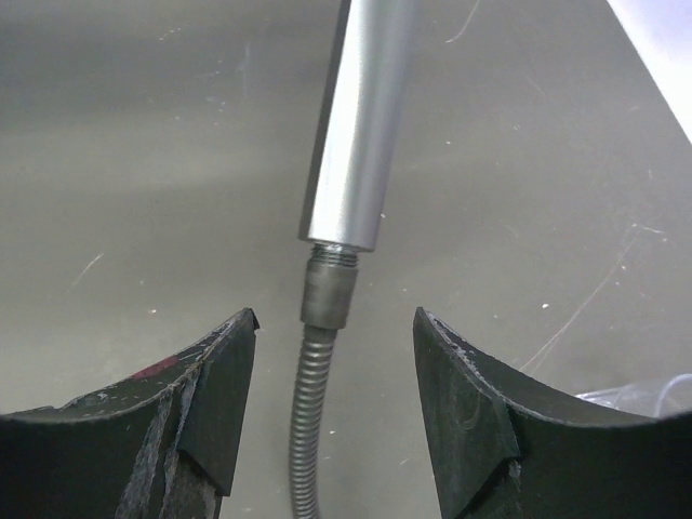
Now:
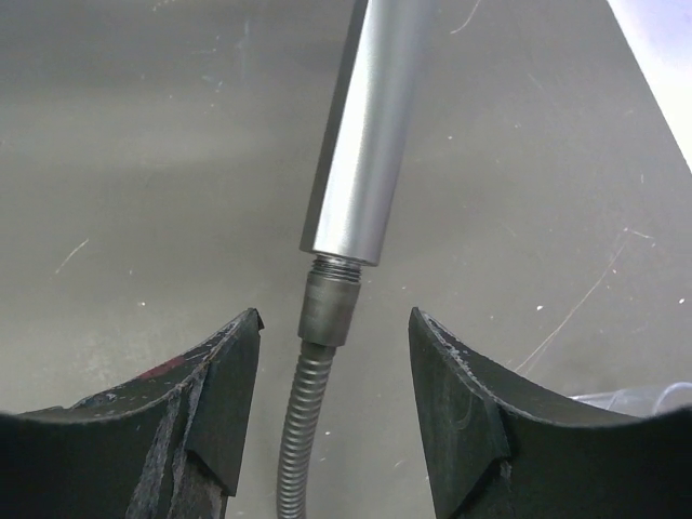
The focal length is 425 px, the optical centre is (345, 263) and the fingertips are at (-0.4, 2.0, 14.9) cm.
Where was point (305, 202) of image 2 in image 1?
[301, 195]
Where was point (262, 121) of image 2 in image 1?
[264, 136]
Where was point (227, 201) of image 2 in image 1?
[233, 212]
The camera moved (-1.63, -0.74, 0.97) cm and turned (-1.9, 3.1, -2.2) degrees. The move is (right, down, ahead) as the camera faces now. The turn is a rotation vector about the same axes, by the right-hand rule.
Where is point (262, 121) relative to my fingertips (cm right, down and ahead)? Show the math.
Match in image 1: (264, 136)
Lens distortion: small
With the camera's turn undone = (264, 136) rotated by (1.9, -3.1, 2.2) degrees = (244, 115)
Parallax in x = 244 − 262 = -18 px
Pixels from centre = 244 − 345 = -101 px
Depth = (focal length × move right − pixels from centre × move ahead) ÷ parallax = (425 × (-1.63) − (-101) × 0.97) ÷ (-18) = (-692.75 − (-97.97)) ÷ (-18) = -594.78 ÷ (-18) = 33.0 cm
Right of the camera = (x − centre x) × depth ÷ focal length = (262 − 345) × 33.0 ÷ 425 = -6.4 cm
Down from the camera = (y − centre y) × depth ÷ focal length = (121 − 263) × 33.0 ÷ 425 = -11.0 cm
From the fingertips = (right, down, depth) − fingertips = (-6.4, -11.0, 33.0) − (-0.4, 2.0, 14.9) = (-6.0, -13.0, 18.1) cm
Between the fingers? no
